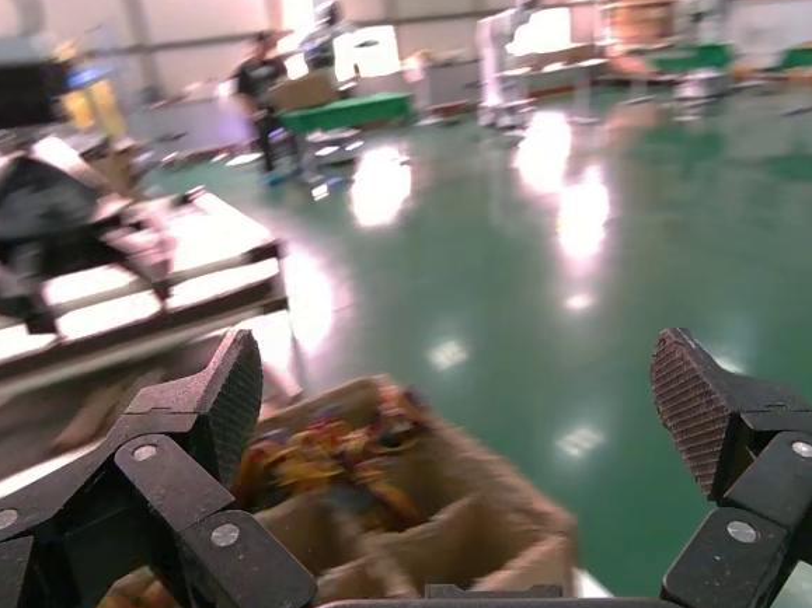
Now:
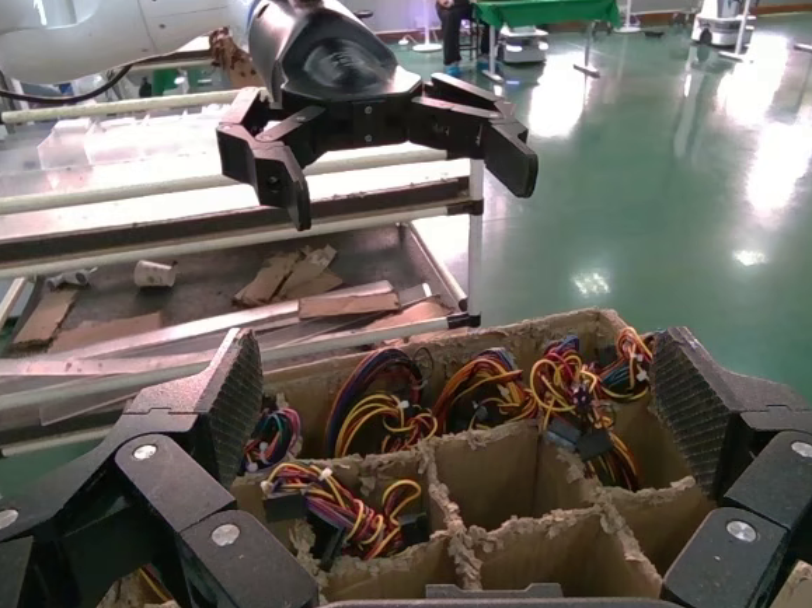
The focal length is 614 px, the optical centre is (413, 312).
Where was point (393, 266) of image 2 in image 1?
hidden
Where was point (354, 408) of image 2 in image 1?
hidden
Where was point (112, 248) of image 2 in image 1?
out of view
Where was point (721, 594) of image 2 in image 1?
on the gripper
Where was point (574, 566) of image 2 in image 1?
out of view
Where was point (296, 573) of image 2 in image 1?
on the gripper
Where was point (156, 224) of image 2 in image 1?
out of view
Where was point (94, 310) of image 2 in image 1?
out of view
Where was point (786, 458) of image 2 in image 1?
on the gripper
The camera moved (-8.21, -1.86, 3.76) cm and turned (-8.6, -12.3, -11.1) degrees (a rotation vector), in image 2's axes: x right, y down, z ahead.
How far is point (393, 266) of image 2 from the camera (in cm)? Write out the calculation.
Match in image 1: hidden, so can't triangulate
Depth by eye ≈ 166.2 cm
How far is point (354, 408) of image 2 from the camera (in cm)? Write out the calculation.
Match in image 1: hidden, so can't triangulate
Depth by eye ≈ 46.0 cm
